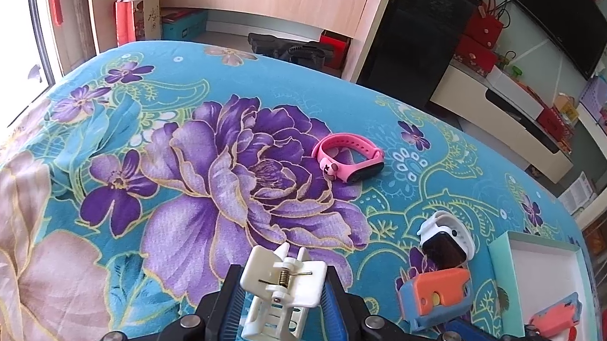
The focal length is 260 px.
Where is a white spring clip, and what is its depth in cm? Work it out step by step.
Pixel: (283, 297)
Edge pixels: (240, 284), (318, 305)
Apparent span = sqrt((318 - 240)^2 + (305 - 284)^2) = 81 px
Physical span ≈ 3.4 cm
Distance = focal length * physical span / apparent span = 260 * 3.4 / 81 = 10.9 cm
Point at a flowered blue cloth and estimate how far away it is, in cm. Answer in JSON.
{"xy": [61, 201], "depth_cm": 15.3}
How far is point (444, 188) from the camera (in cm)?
24.0
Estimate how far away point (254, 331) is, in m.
0.113
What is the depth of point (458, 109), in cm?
104.2
